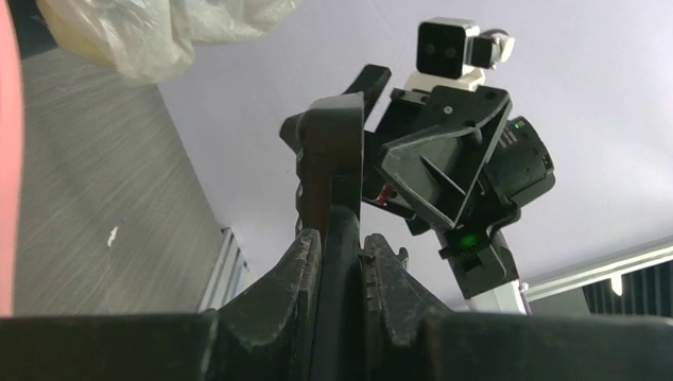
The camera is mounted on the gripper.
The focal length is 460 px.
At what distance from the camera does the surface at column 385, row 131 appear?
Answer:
35.4 centimetres
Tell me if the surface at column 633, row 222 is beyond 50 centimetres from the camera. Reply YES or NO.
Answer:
YES
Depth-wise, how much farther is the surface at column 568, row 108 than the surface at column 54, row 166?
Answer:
36.3 centimetres
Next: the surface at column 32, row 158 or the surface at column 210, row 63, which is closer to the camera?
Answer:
The surface at column 32, row 158
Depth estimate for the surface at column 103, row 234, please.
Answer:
43.1 centimetres
